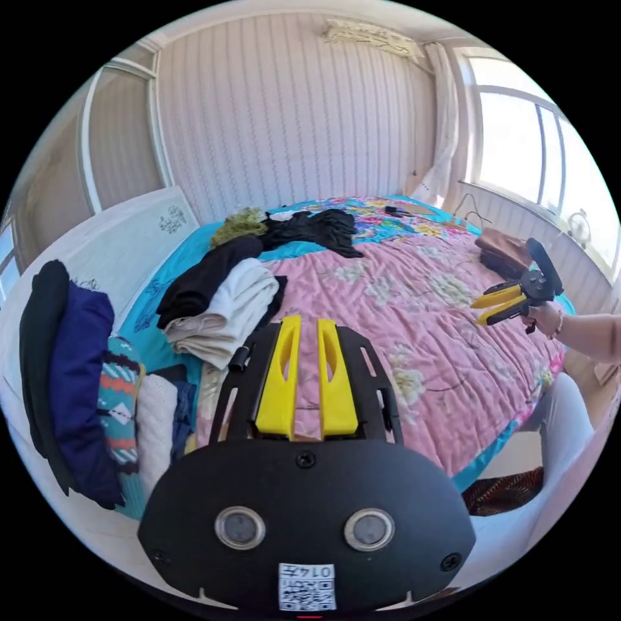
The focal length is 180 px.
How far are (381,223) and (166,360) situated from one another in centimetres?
135.3

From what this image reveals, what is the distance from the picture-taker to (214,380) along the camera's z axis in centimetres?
41.4

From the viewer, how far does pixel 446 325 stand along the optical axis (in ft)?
1.525

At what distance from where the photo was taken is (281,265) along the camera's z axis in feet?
2.486

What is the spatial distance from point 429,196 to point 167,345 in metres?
2.757

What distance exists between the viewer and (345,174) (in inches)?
62.19

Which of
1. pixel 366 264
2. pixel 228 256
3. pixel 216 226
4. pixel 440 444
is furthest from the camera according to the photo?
pixel 216 226

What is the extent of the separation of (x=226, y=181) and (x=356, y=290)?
1.737 meters

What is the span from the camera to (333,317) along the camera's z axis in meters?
0.514

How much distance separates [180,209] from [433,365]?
2.034 meters

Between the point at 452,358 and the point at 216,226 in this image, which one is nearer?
the point at 452,358

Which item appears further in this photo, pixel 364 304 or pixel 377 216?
pixel 377 216

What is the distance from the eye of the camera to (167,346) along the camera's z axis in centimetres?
50.5

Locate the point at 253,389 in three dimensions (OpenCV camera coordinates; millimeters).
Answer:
(-26, 31, 73)

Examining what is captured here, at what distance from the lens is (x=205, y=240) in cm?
117.4

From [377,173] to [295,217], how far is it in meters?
1.349

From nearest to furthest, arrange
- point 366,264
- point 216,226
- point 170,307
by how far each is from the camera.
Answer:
point 170,307, point 366,264, point 216,226

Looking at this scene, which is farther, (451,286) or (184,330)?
(451,286)

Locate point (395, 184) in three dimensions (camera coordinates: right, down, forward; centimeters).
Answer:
(100.8, -163.0, 174.1)

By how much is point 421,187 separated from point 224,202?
2204 mm

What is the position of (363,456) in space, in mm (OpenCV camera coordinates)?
(16, 43, 46)

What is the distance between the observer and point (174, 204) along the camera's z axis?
1.131m

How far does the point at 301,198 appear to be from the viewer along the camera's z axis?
1687mm
